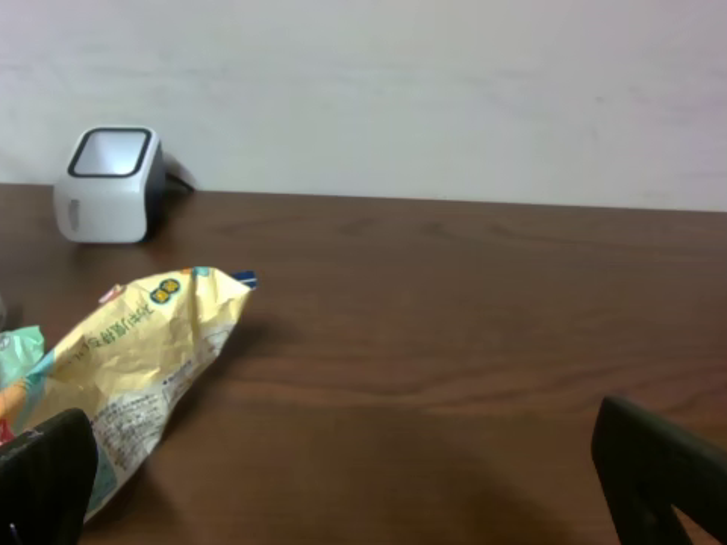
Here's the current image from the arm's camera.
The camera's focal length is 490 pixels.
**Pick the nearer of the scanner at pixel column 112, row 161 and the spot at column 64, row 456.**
the spot at column 64, row 456

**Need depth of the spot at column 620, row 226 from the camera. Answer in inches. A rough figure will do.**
~23in

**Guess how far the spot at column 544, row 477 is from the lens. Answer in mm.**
~283mm

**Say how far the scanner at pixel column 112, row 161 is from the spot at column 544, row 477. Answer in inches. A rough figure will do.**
~18in

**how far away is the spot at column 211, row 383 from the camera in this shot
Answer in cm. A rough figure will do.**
~33cm

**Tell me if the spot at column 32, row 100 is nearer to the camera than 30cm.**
nope

